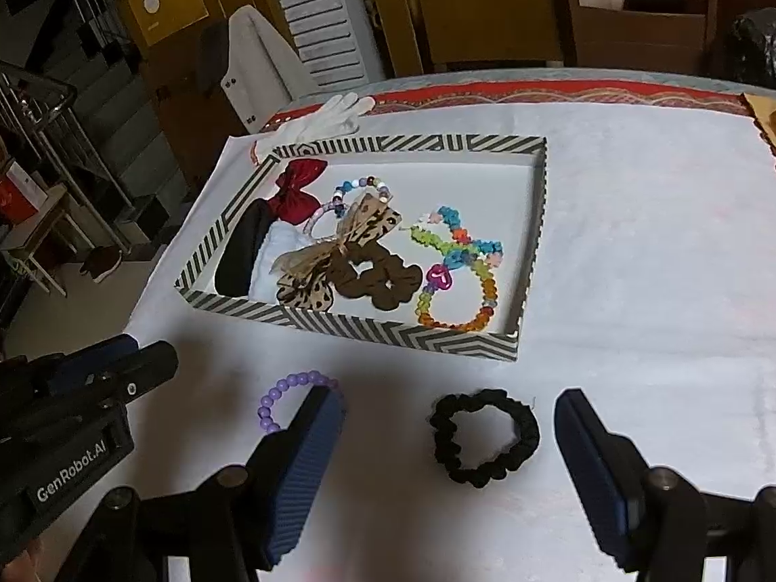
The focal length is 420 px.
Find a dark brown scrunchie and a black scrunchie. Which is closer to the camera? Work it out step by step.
Dark brown scrunchie: at (388, 280), depth ≈ 32.4 cm
Black scrunchie: at (448, 452), depth ≈ 24.3 cm
Depths: 24.3 < 32.4
Answer: black scrunchie
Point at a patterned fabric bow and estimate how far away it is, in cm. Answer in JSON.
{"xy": [305, 286], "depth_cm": 32.0}
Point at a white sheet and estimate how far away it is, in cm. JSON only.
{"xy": [685, 296], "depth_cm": 28.6}
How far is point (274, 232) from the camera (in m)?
0.34
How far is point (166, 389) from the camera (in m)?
0.31
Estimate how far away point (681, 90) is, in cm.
47.9
